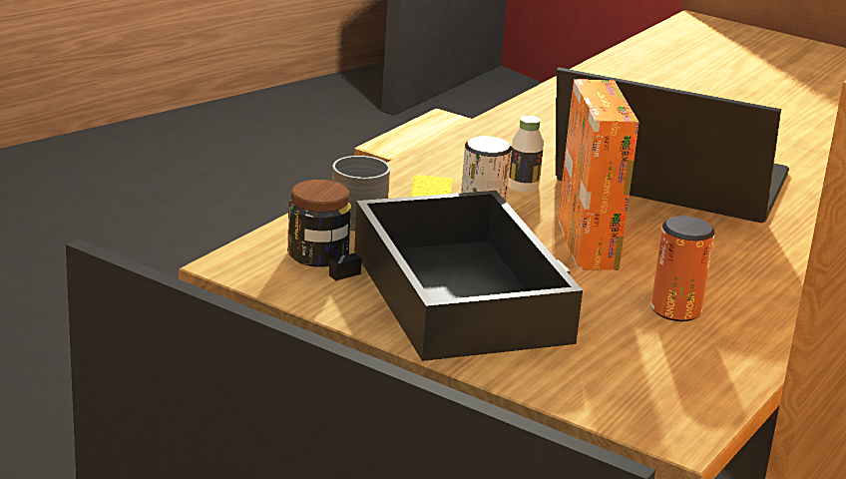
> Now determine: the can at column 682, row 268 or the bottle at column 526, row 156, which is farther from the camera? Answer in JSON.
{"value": "bottle"}
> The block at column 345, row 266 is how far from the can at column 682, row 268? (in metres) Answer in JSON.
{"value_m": 0.4}
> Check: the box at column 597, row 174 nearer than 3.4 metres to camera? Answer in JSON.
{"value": true}
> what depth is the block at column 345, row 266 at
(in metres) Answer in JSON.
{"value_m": 2.0}
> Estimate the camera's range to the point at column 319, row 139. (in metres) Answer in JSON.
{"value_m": 4.7}
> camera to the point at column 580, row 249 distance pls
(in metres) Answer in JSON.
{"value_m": 2.0}
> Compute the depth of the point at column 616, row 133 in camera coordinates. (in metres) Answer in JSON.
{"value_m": 1.9}
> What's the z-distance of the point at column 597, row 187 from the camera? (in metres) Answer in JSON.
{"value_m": 2.0}
